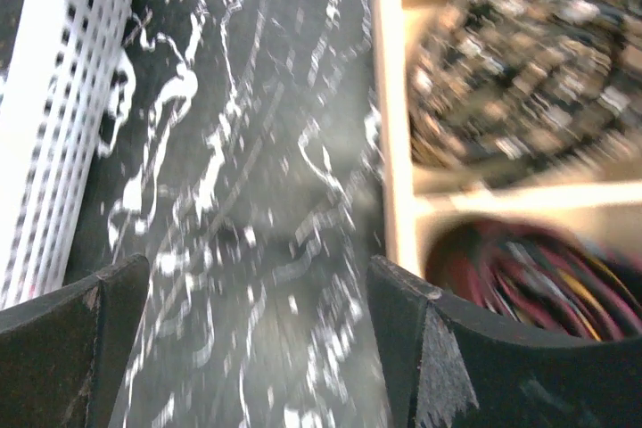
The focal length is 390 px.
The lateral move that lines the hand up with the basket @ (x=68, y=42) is 8.2 centimetres to the left.
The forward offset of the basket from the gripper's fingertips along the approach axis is 8.6 centimetres.
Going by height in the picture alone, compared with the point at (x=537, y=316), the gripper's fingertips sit higher.
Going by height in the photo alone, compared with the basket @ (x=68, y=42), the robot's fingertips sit lower.
